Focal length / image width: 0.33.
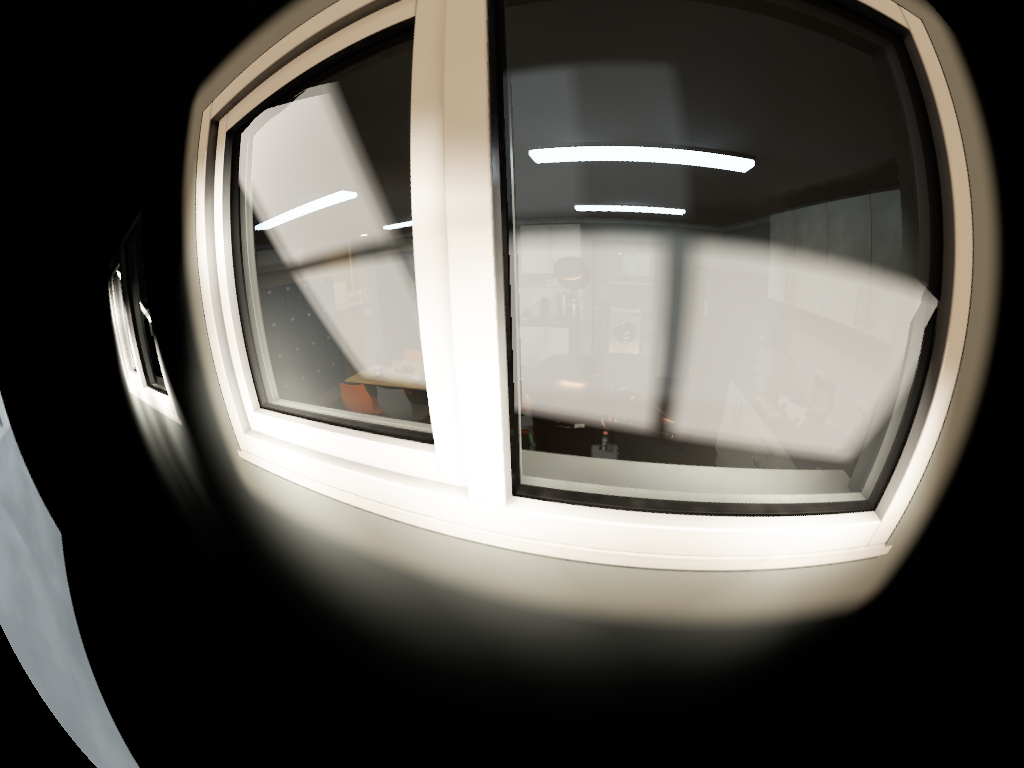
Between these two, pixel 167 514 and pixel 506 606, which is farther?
pixel 167 514

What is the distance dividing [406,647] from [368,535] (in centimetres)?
50.0

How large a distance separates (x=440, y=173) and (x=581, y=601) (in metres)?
0.579

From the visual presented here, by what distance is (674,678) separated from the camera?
18.14 inches

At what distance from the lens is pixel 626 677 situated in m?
0.492

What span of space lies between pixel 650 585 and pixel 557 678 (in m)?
0.431

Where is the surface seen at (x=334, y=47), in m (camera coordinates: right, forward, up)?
(-0.246, 0.258, 0.466)

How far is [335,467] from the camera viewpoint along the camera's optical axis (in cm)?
47.8

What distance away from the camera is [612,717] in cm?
61.0

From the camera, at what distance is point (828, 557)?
284 millimetres

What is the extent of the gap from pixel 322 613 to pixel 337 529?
0.660 metres

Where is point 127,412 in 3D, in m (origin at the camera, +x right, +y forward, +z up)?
(-2.904, 1.371, -0.215)

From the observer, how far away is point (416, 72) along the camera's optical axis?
0.258 m

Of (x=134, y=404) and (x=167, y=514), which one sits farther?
(x=167, y=514)

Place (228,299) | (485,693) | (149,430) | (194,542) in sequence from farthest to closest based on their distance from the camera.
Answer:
(194,542), (149,430), (485,693), (228,299)

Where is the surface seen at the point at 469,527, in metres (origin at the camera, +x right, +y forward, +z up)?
(-0.058, 0.431, -0.194)

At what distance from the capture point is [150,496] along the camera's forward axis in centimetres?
211.3

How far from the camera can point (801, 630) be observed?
33.6cm

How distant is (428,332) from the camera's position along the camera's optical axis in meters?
0.366

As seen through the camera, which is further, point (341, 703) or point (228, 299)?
point (341, 703)

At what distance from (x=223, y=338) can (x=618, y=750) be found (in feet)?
6.488

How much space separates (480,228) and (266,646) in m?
2.348

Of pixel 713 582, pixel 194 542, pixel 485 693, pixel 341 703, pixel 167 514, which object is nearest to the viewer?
pixel 713 582
